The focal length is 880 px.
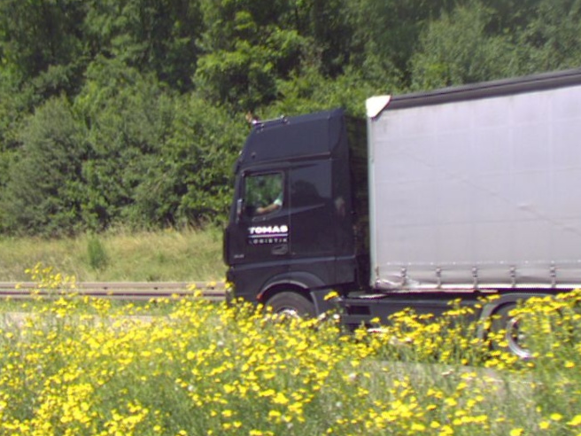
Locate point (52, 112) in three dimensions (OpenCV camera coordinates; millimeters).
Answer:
(-10413, -4552, 37964)

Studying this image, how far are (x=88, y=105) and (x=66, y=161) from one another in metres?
2.79

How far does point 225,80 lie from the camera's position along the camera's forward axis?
37.2m

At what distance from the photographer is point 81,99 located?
140 ft

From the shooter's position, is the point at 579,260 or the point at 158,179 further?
the point at 158,179

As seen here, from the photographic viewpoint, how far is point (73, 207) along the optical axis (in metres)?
37.4

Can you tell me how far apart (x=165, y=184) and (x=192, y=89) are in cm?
884

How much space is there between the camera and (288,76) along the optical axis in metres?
34.1

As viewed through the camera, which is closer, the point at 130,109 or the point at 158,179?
the point at 158,179

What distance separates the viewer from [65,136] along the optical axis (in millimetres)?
37303

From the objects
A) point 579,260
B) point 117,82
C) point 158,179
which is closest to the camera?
point 579,260

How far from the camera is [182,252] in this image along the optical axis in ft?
101

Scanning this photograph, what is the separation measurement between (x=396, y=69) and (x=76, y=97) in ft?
60.5

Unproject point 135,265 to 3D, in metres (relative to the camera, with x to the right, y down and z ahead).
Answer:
(-5.57, 1.64, 31.45)

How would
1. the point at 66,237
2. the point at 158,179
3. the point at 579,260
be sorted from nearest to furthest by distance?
the point at 579,260, the point at 158,179, the point at 66,237

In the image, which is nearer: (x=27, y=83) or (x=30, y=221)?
(x=30, y=221)

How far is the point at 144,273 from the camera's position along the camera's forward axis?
30167mm

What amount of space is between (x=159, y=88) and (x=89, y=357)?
124 feet

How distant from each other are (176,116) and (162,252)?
688 centimetres

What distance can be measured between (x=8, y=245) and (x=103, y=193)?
4.70m

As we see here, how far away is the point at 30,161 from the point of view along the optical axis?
38.1 meters

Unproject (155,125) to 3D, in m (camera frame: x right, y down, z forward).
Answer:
(-5.53, -3.71, 36.02)

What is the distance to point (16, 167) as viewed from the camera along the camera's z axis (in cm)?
3853
